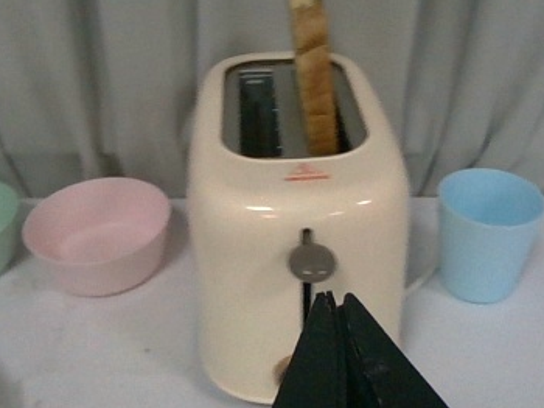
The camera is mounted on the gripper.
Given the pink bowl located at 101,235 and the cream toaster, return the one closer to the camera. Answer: The cream toaster.
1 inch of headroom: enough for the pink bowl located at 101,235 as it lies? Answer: Nope.
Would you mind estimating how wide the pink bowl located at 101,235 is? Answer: Around 4.5 inches.
